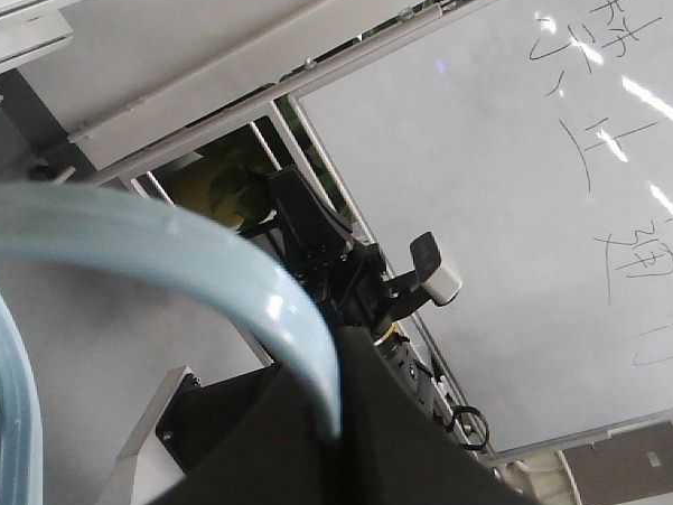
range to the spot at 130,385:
63.1 inches
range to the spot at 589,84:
39.4 inches
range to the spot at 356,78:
40.4 inches
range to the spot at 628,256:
46.6 inches
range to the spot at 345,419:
3.5 inches
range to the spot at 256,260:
3.1 inches
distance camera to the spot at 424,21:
37.4 inches
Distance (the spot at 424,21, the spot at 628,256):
26.0 inches
